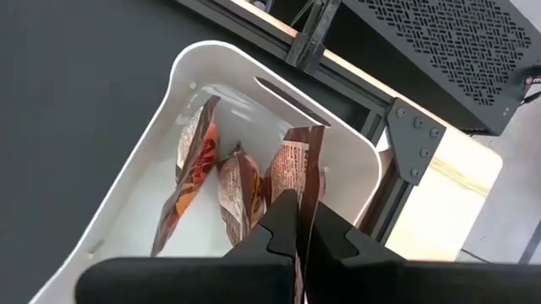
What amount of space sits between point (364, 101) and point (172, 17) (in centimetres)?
16.5

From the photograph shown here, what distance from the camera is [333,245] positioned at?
0.210 ft

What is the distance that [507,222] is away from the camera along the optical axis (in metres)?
1.433

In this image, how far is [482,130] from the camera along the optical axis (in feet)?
2.146

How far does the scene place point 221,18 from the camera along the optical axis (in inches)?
7.74

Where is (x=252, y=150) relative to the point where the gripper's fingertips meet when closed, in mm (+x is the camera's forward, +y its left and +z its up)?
(120, 26, 20)

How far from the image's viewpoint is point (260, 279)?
35 mm

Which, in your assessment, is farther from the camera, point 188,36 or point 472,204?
point 472,204

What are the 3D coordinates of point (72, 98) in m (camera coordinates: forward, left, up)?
(0.197, 0.144, 0.040)

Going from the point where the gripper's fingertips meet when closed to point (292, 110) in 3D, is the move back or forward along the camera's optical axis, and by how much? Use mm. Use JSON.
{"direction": "forward", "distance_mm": 82}

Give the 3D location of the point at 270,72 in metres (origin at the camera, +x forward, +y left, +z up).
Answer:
(0.145, 0.000, 0.042)

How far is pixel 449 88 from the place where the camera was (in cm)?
59.5

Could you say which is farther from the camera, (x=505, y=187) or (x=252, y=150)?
(x=505, y=187)

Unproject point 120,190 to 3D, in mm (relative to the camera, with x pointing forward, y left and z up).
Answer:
(184, 101, -25)

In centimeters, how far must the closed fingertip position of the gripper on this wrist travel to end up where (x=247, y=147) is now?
12.5

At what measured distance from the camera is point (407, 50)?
22.11 inches

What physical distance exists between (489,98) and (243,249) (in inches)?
30.18

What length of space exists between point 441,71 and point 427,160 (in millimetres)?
445

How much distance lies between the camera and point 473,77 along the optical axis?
0.605 metres

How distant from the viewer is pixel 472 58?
599mm

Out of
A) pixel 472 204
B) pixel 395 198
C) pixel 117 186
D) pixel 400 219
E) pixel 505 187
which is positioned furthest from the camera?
pixel 505 187

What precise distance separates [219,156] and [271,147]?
0.144 feet

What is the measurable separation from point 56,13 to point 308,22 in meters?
0.177

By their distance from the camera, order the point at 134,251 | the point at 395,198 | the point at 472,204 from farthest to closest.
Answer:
the point at 472,204, the point at 395,198, the point at 134,251

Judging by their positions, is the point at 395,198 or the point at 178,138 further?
the point at 395,198

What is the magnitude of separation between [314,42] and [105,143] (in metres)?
0.173

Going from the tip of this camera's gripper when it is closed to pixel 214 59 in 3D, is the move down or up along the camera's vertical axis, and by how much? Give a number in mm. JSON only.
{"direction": "up", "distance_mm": 73}
